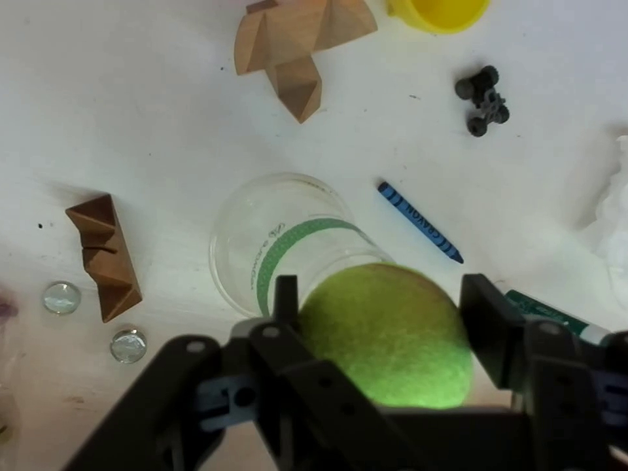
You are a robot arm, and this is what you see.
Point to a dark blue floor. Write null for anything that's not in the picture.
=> null
How do point column 127, row 85 and the ball compare, which is closer to the camera? Write null for anything that's not in the picture.
=> The ball
At which pixel can you see the blue crayon, and how far away, in cm? Write null for anything that's not in the picture.
=> column 420, row 222, 31.6 cm
Range to point column 47, row 399? Answer in cm.
=> 26.8 cm
